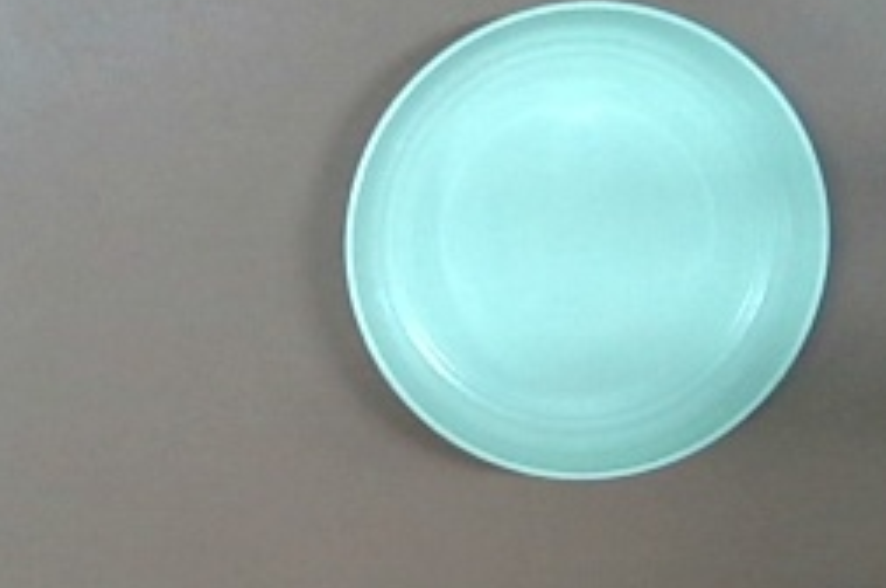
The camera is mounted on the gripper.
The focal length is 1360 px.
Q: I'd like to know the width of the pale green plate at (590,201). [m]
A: About 0.184 m
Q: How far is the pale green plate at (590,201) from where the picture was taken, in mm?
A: About 536 mm
